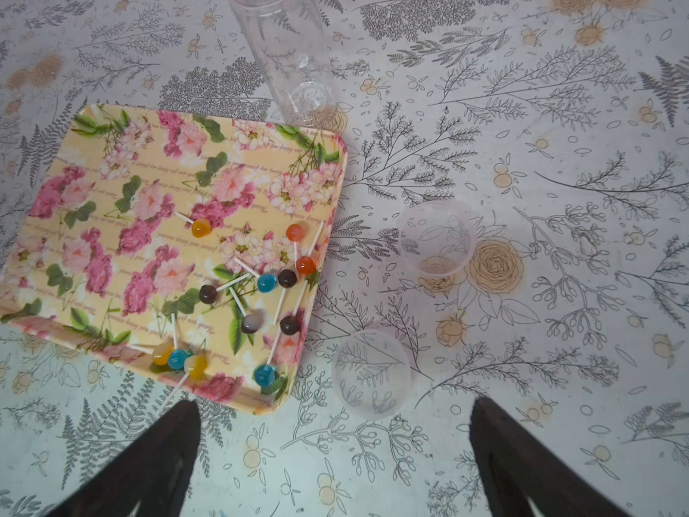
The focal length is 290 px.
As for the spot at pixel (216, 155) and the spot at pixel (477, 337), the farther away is the spot at pixel (216, 155).
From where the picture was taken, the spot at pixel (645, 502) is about 18.0 centimeters away.
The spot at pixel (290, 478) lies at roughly 20.5 centimeters from the camera.
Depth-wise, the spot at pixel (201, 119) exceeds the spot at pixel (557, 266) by 5.5 centimeters.
